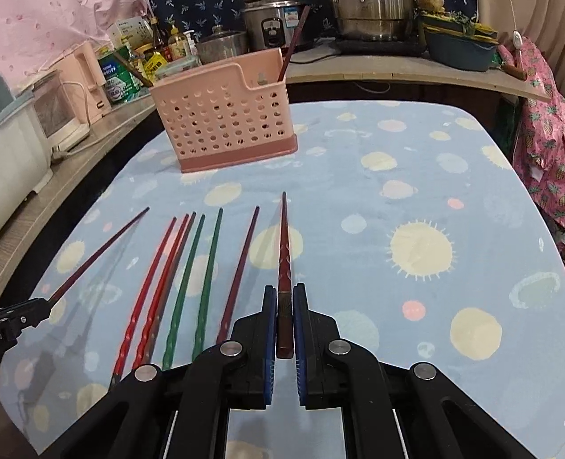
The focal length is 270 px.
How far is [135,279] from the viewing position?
0.896 ft

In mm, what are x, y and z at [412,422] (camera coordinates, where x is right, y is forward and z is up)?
(32, 50, -48)

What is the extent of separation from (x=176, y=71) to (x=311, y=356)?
0.93 m

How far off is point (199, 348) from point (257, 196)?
0.19 metres

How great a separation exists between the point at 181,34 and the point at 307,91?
720mm

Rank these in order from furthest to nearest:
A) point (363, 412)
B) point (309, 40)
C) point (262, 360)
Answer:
point (309, 40), point (262, 360), point (363, 412)

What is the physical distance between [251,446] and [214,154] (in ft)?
1.20

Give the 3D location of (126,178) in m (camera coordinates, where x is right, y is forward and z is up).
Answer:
(-0.287, 0.445, 0.093)

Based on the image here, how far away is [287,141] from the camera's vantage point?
382mm

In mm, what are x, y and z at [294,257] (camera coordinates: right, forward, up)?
(11, 257, -26)

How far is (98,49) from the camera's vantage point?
0.72m

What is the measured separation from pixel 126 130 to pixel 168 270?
15.91 inches

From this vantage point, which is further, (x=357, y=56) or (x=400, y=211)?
(x=357, y=56)

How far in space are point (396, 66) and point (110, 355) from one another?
2.624ft

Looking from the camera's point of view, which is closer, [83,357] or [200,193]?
[83,357]

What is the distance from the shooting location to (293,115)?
0.49 meters

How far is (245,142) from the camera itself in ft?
1.23

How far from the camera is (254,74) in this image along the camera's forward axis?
1.179ft

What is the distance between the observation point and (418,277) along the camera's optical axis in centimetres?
21.3

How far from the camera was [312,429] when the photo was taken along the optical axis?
0.15 m

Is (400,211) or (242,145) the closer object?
(400,211)

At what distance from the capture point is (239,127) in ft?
1.18

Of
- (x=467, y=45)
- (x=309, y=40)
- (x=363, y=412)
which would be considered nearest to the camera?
(x=363, y=412)
